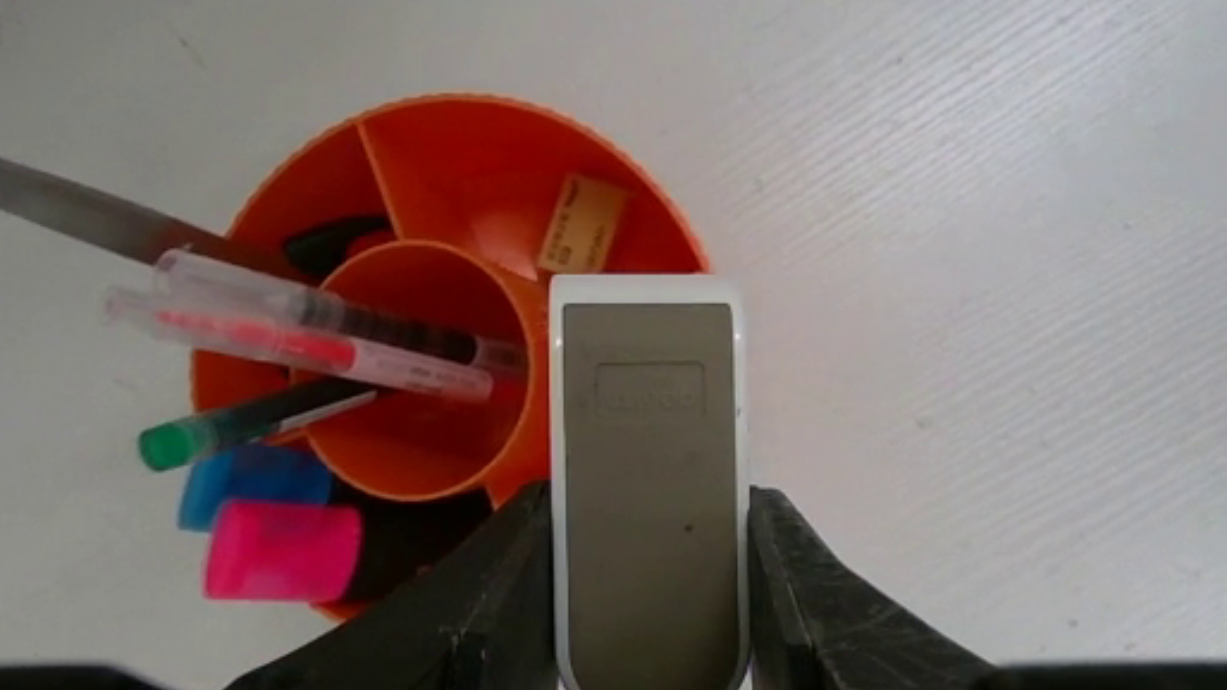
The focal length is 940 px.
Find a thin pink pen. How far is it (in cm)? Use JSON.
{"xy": [323, 349], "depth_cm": 20.9}
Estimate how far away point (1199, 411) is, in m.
0.311
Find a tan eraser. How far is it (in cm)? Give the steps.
Pixel: (578, 223)
Edge pixels: (552, 220), (613, 240)
Size in pixels = √((613 - 552)² + (240 - 220)²) = 64 px
True size ≈ 2.0 cm
Distance = focal length × true size / size in pixels = 940 × 2.0 / 64 = 29.4 cm
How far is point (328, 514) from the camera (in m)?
0.237
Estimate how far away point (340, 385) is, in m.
0.224
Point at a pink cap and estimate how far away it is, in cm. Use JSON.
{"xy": [280, 552], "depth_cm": 22.8}
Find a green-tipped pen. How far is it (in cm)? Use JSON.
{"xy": [177, 445], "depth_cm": 18.4}
